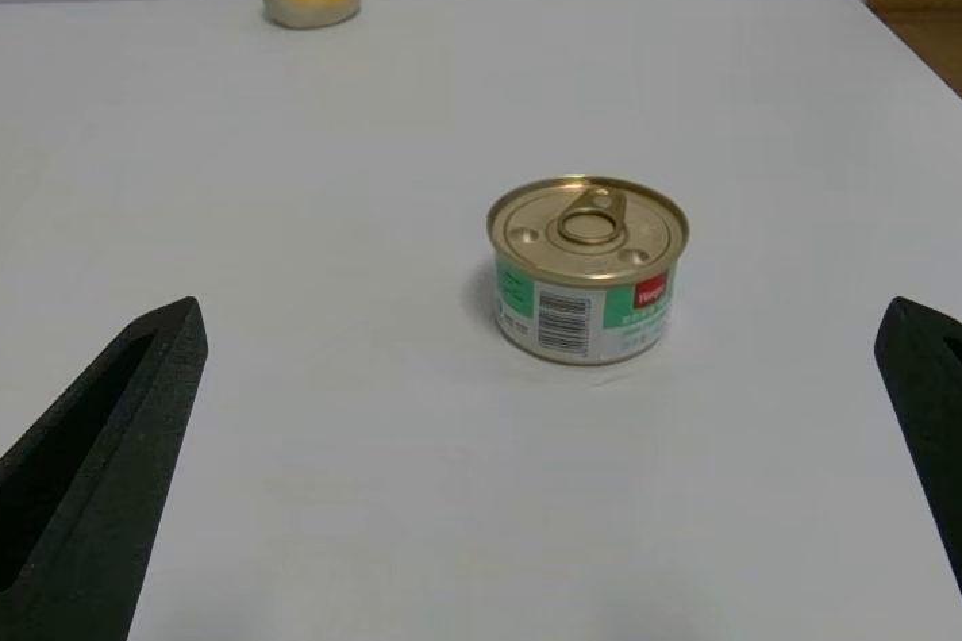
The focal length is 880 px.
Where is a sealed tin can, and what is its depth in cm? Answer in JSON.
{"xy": [588, 267], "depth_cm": 29.6}
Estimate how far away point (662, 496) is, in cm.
27.6
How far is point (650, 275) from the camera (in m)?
0.294
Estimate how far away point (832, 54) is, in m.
0.529
